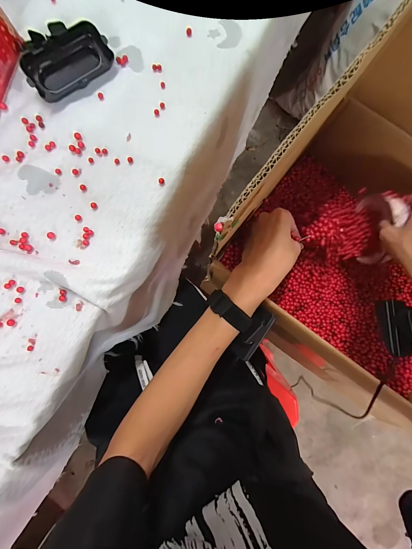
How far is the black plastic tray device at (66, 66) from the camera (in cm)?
31.4
